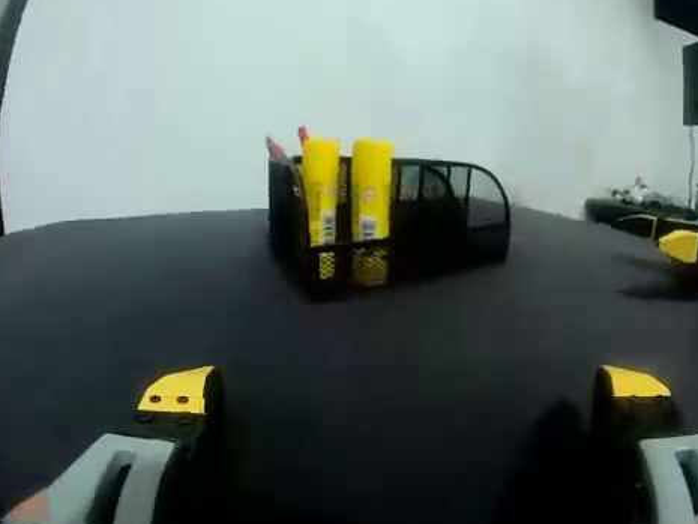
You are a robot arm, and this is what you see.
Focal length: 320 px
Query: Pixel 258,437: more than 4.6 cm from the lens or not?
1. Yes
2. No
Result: 1
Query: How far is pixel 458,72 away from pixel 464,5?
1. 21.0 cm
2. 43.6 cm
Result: 1
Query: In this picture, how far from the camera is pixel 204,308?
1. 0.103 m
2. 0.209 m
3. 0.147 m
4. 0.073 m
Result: 2
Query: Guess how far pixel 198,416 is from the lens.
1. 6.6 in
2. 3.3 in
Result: 2
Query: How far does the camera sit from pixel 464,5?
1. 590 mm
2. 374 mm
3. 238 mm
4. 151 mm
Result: 1
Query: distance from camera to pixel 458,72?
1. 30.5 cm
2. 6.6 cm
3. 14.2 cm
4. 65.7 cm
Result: 4
